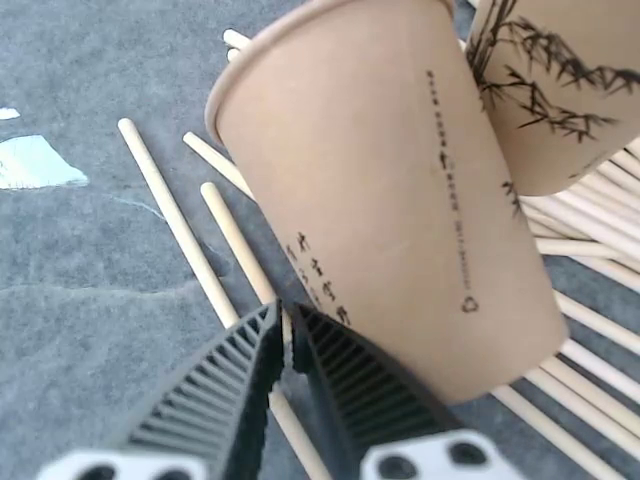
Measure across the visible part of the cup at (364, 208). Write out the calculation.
Physical size ≈ 5.8 cm
Edges: (279, 240), (502, 159)
Size in the image = √((502 − 279)² + (240 − 159)²) = 237 px
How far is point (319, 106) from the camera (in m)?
0.097
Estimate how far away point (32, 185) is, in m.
0.165
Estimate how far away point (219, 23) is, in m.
0.187
